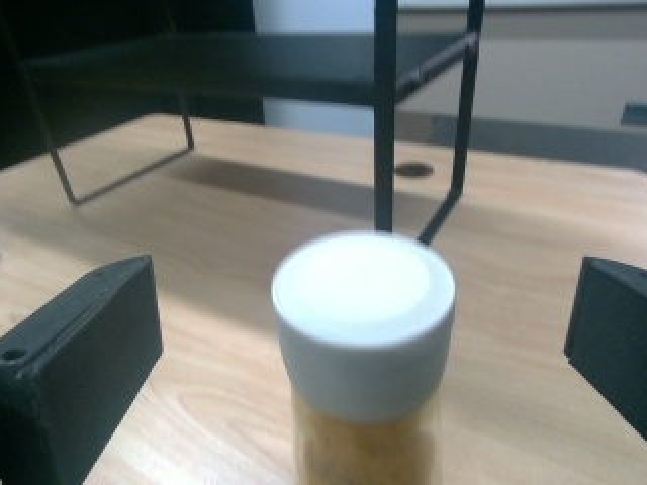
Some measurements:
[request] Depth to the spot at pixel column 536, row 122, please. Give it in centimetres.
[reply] It's 158.5 centimetres away.
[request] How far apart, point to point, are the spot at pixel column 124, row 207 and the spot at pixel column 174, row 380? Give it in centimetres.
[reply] Best guess: 37.8 centimetres.
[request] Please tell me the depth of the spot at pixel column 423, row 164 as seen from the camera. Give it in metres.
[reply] It's about 0.709 metres away.
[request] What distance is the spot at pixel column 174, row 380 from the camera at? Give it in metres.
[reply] 0.359 metres from the camera.
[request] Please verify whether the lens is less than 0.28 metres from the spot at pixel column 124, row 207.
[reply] nope
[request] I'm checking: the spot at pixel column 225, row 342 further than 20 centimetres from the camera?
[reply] yep
